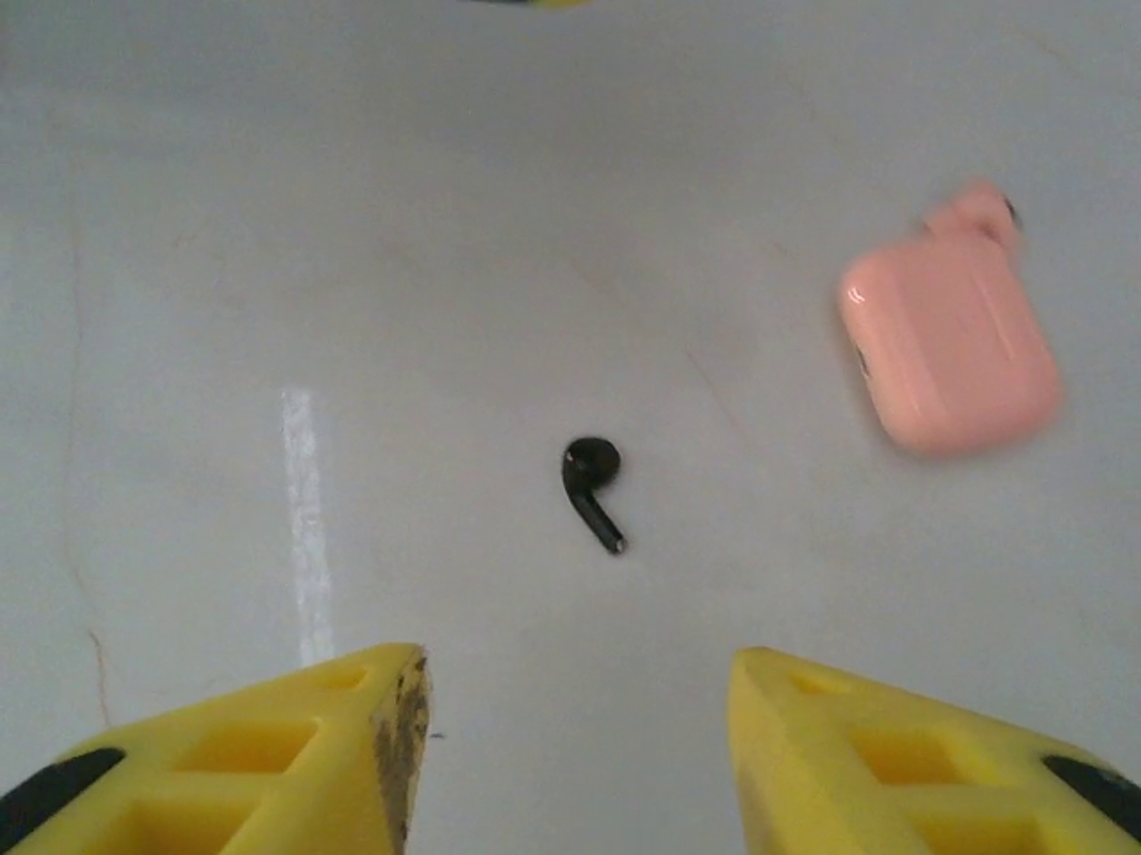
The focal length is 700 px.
Guess how far the dark earbud at (592, 462) is from the lens.
Around 0.195 meters
teleop here, will the salmon-pink charging case at (960, 373) fit between the pads at 0.02 meters open?
No
Could you estimate how far the salmon-pink charging case at (960, 373) is from the camera?
Around 0.175 meters
